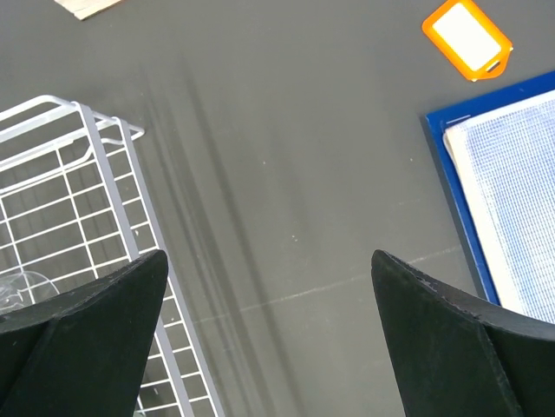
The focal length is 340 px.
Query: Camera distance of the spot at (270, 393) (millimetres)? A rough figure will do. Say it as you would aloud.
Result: three hundred seventy-two millimetres
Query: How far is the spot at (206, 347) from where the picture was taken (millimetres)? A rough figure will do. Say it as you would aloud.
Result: three hundred eighty-two millimetres
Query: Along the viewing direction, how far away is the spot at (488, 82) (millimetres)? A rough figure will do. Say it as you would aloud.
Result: three hundred twenty-three millimetres
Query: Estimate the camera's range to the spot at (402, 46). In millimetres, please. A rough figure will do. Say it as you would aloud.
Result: three hundred thirty-five millimetres
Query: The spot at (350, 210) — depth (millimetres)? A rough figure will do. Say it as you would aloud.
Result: three hundred fifty millimetres
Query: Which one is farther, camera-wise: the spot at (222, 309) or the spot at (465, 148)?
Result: the spot at (222, 309)
